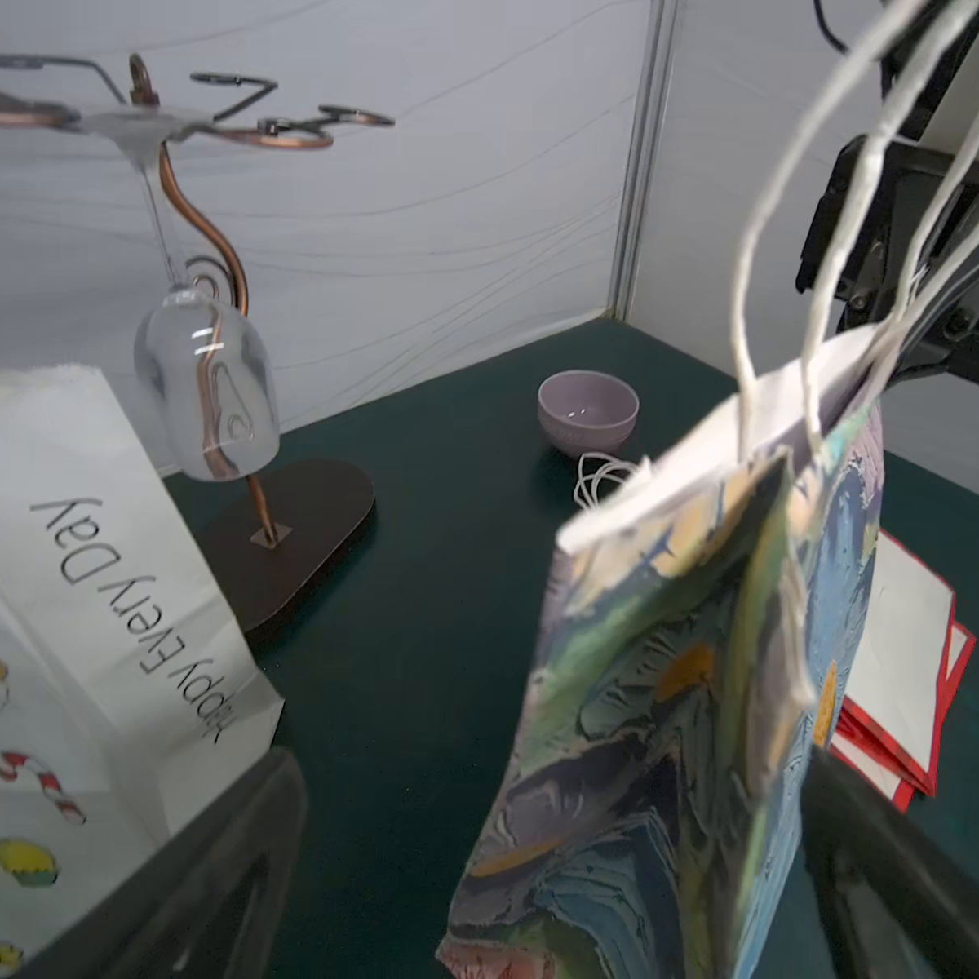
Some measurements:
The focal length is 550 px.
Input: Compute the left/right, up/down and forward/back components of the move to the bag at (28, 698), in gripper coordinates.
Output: 7.0 inches left / 2.4 inches down / 2.8 inches forward
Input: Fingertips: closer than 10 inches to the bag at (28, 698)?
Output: Yes
